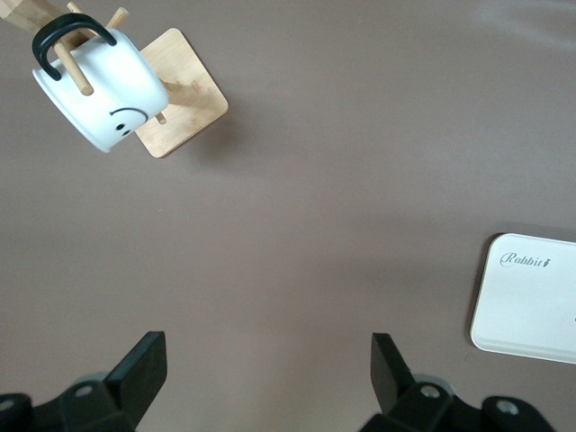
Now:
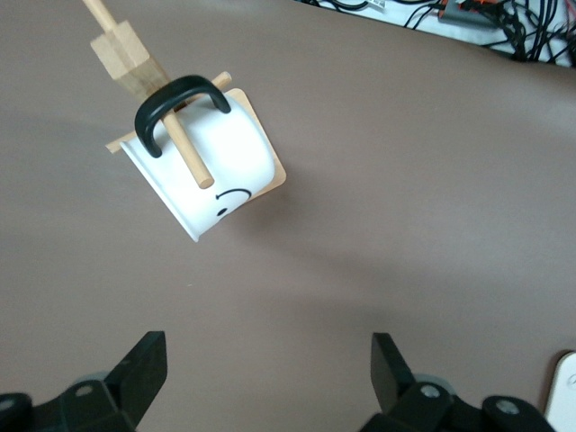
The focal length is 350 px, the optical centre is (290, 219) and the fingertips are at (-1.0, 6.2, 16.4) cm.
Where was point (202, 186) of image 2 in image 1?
[83, 93]
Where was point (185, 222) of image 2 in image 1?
[91, 137]
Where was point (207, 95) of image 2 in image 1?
[92, 30]
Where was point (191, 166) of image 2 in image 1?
[76, 81]
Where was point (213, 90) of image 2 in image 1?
[96, 25]
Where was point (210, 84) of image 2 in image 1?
[93, 20]
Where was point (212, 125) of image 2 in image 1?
[103, 55]
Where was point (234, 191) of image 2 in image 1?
[126, 110]
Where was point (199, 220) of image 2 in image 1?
[102, 134]
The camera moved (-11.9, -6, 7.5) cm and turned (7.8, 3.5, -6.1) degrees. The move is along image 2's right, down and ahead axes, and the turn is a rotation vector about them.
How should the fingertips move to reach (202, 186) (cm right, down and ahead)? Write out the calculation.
Same point in image 1: (83, 93)
Lens distortion: small
Without the rotation = (83, 93) rotated by (-7.8, -3.5, 6.1) degrees = (75, 119)
Parallax in x = 75 - 202 = -127 px
Pixels from centre = 75 - 290 = -215 px
Depth = (focal length * move right - pixels from centre * move ahead) / parallax = (350 * (-11.9) - (-215) * 7.5) / (-127) = (-4165 - (-1612.5)) / (-127) = -2552.5 / (-127) = 20.1 cm
Right of the camera = (x - centre x) * depth / focal length = (202 - 290) * 20.1 / 350 = -5.1 cm
Down from the camera = (y - centre y) * depth / focal length = (186 - 219) * 20.1 / 350 = -1.9 cm
Offset = (right, down, depth) - fingertips = (-5.1, -1.9, 20.1) - (-1.0, 6.2, 16.4) = (-4.1, -8.1, 3.7) cm
Would closing now pinch that exact spot? no
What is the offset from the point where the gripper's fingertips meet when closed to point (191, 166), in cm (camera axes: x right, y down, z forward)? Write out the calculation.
Same point in image 1: (76, 81)
Lens distortion: small
Without the rotation = (76, 81) rotated by (-7.8, -3.5, 6.1) degrees = (70, 107)
Parallax in x = 70 - 191 = -121 px
Pixels from centre = 70 - 290 = -220 px
Depth = (focal length * move right - pixels from centre * move ahead) / parallax = (350 * (-11.9) - (-220) * 7.5) / (-121) = (-4165 - (-1650)) / (-121) = -2515 / (-121) = 20.8 cm
Right of the camera = (x - centre x) * depth / focal length = (191 - 290) * 20.8 / 350 = -5.9 cm
Down from the camera = (y - centre y) * depth / focal length = (166 - 219) * 20.8 / 350 = -3.1 cm
Offset = (right, down, depth) - fingertips = (-5.9, -3.1, 20.8) - (-1.0, 6.2, 16.4) = (-4.9, -9.3, 4.4) cm
Would closing now pinch that exact spot? no
